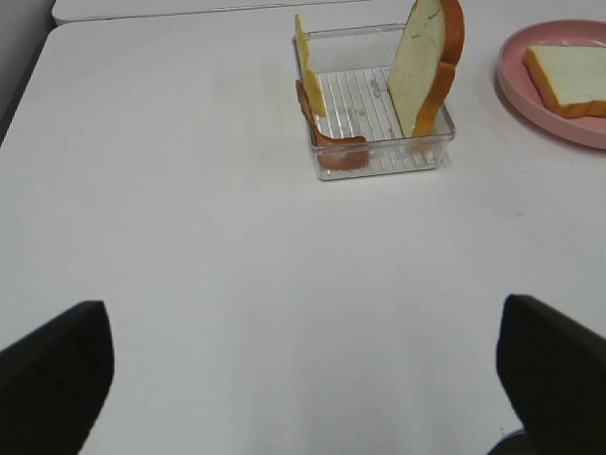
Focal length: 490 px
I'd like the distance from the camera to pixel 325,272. Looks like 41.5 centimetres.
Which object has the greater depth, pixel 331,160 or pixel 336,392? My answer is pixel 331,160.
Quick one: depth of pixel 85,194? About 47.7 centimetres from the camera.
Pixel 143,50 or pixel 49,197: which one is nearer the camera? Going with pixel 49,197.
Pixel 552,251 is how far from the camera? That's 42.1 centimetres.
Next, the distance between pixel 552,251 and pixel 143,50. approx 52.5 centimetres
